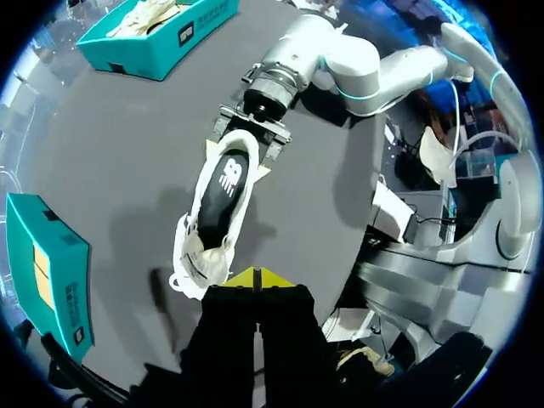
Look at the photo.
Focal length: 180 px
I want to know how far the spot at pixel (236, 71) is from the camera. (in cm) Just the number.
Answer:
33.5
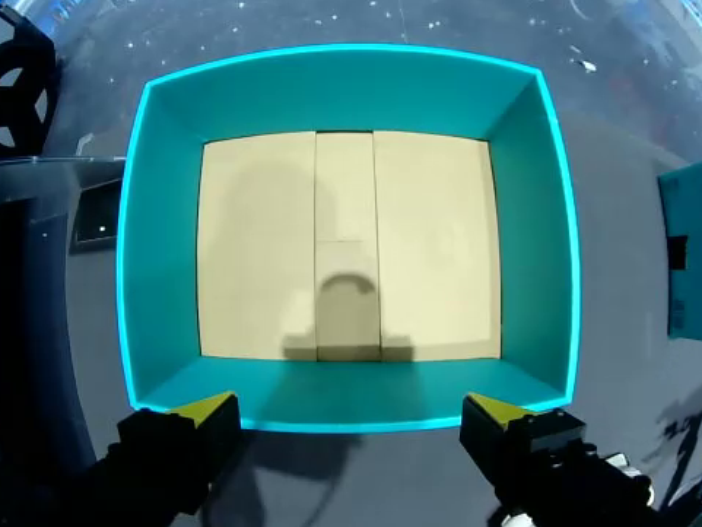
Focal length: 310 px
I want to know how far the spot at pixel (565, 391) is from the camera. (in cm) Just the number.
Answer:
19.2
